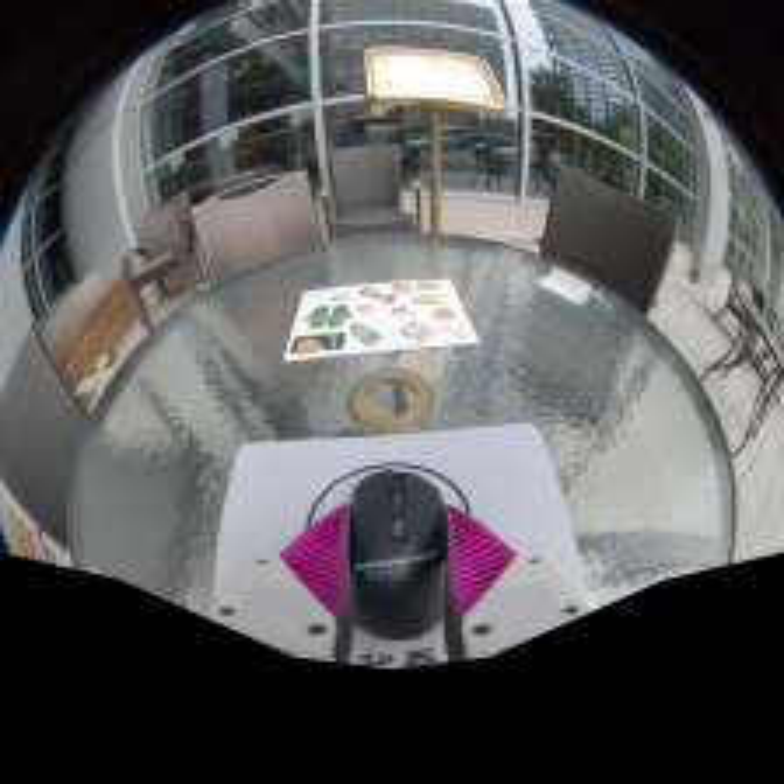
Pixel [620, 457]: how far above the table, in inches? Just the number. 0.0
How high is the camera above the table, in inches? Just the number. 8.3
